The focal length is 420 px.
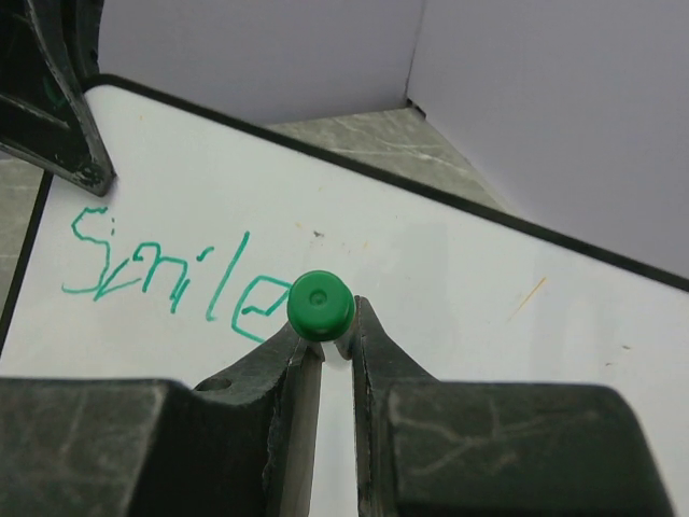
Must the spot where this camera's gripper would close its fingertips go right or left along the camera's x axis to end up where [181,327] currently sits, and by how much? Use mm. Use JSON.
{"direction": "left", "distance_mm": 84}

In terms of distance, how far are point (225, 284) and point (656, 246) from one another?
16.55 inches

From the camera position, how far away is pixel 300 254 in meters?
0.212

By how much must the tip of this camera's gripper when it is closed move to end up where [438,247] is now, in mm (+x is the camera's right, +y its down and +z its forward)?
(46, -22, 54)

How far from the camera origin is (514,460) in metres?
0.031

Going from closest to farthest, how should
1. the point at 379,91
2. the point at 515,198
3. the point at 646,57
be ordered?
the point at 646,57, the point at 515,198, the point at 379,91

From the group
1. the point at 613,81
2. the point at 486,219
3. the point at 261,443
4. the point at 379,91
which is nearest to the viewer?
the point at 261,443

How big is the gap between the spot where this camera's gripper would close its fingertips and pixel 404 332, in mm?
66

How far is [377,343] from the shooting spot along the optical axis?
103 mm

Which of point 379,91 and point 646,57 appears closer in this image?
point 646,57

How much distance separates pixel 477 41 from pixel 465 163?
0.540 feet

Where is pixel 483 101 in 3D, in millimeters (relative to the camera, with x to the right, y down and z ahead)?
(183, -215, 591)

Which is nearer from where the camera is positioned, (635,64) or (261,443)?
(261,443)

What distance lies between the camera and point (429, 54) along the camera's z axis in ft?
2.224

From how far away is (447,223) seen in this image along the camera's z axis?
204 mm

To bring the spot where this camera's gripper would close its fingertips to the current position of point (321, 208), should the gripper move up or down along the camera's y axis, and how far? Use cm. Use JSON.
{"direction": "up", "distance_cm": 4.2}

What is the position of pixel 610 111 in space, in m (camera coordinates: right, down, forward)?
(0.264, -0.147, 0.430)

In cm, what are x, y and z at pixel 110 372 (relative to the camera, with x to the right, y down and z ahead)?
(-13.0, 6.2, 22.5)

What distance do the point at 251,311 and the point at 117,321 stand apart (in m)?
0.075

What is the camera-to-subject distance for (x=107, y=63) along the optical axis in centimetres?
52.9

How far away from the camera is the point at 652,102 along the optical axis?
39.2cm

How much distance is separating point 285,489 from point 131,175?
0.203 meters

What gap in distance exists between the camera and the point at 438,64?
0.661 metres

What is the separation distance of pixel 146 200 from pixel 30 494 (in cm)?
21.8

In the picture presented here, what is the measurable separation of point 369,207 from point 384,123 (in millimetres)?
506

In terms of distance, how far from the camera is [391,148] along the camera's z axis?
2.073 ft

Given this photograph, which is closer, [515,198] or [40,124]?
[40,124]
